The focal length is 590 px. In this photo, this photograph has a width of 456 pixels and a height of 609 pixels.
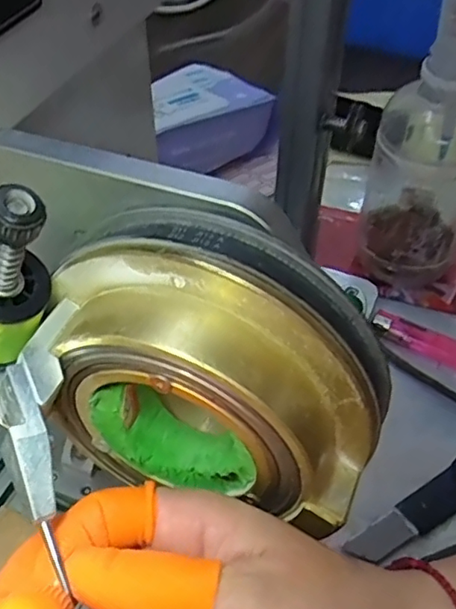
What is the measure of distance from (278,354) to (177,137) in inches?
14.41

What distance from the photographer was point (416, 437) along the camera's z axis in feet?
1.19

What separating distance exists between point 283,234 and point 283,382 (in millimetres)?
42

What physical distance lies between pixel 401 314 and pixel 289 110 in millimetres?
168

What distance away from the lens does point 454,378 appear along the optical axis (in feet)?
1.27

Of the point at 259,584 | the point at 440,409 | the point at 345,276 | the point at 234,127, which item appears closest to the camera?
the point at 259,584

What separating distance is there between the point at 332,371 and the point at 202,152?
0.38 metres

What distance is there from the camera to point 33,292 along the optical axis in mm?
177

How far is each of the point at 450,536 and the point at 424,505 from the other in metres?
0.02

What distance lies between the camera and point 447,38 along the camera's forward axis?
0.35m

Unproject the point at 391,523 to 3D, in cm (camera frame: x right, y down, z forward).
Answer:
(9.1, 12.1, 31.2)

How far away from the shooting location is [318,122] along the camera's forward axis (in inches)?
13.18

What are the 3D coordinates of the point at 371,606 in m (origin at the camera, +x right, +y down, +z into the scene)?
(0.042, 0.087, 0.159)

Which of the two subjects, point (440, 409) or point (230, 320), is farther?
point (440, 409)

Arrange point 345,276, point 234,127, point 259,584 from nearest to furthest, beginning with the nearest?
point 259,584 → point 345,276 → point 234,127

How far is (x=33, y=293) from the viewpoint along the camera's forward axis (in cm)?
17.7

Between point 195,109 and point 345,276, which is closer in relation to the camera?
point 345,276

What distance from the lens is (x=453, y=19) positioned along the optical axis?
34.9 cm

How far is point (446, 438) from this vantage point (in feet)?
1.17

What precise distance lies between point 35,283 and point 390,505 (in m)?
0.24

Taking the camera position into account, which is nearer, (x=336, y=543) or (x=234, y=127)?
(x=336, y=543)

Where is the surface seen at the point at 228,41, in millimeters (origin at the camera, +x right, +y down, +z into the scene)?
(1, -281, 705)

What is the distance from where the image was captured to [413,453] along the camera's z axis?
13.82 inches
